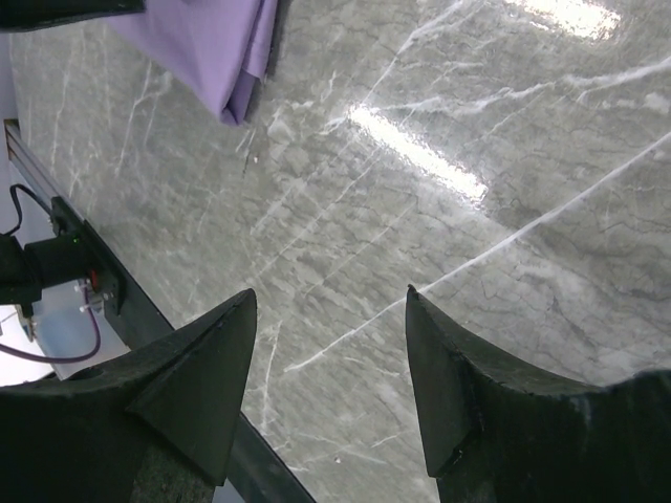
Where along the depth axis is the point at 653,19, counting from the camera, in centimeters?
14.3 cm
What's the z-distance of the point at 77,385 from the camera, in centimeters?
6.6 cm
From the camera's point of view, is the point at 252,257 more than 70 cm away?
no
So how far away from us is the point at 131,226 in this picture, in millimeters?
463 mm
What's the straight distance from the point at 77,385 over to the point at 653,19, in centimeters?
19.9 cm
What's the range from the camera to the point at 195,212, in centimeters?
36.8 cm
